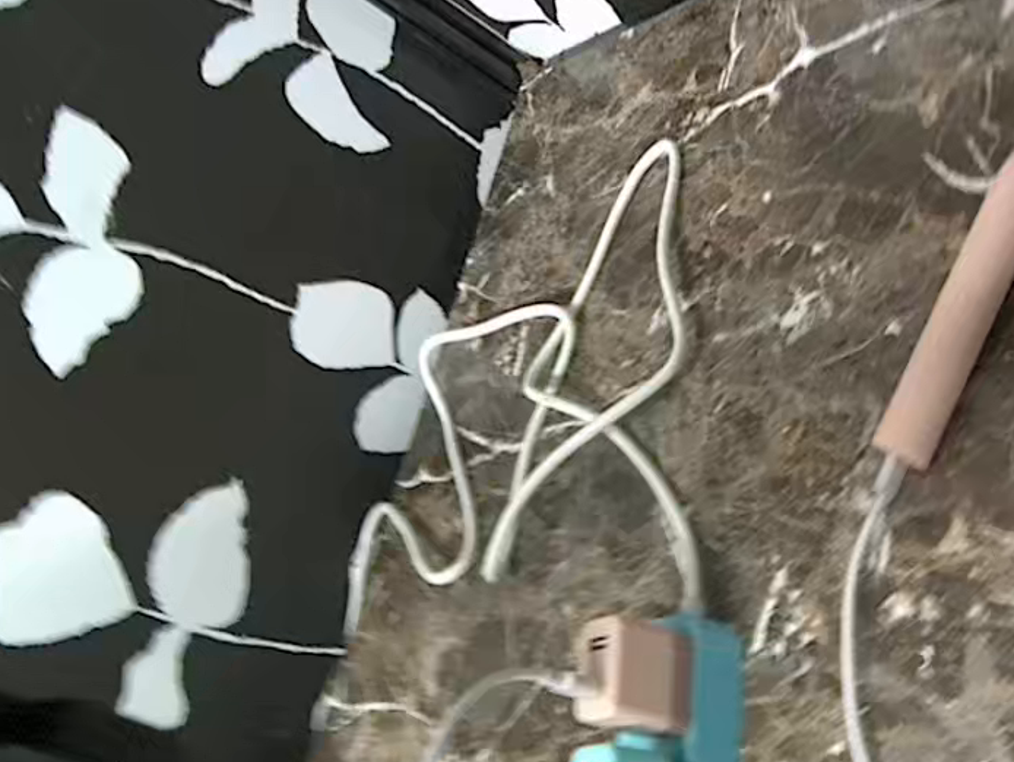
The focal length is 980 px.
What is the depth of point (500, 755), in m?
0.56
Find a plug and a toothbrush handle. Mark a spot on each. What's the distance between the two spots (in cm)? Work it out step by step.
Plug: pixel (629, 651), depth: about 41.1 cm
Toothbrush handle: pixel (989, 256), depth: about 40.6 cm
Offset in the image plane: about 21.4 cm
Depth offset = 41.1 - 40.6 = 0.5 cm
Total distance = sqrt(offset in the image plane^2 + depth offset^2) = sqrt(21.4^2 + 0.5^2) = 21.4 cm
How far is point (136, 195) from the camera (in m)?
0.72
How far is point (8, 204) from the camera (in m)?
0.67
